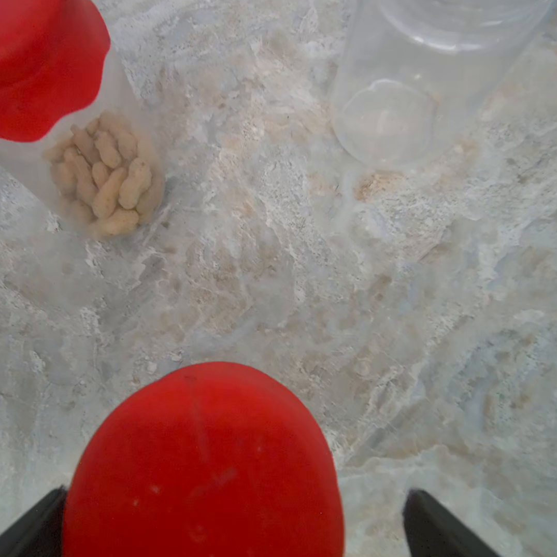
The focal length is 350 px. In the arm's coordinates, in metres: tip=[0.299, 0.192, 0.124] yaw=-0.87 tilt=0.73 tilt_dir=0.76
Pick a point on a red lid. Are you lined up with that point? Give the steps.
Red lid: at (11, 57)
Spot straight below the gripper: (245, 508)
Error right in the image ≈ -0.078 m
Error up in the image ≈ 0.128 m
Image right, in the arm's axes = (cos(yaw), sin(yaw)) = (cos(-0.87), sin(-0.87)) = (0.645, -0.764)
Image up, in the arm's axes = (-sin(yaw), cos(yaw)) = (0.764, 0.645)
Move = error right * image right + error up * image up = -0.078 * (0.645, -0.764) + 0.128 * (0.764, 0.645) = (0.047, 0.142) m
New position = tip + move = (0.299, 0.192) + (0.047, 0.142) = (0.346, 0.334) m
Distance to move = sqrt(0.047^2 + 0.142^2) = 0.150 m
Lined up (within 0.02 m)? 0.150 >= 0.02, so no
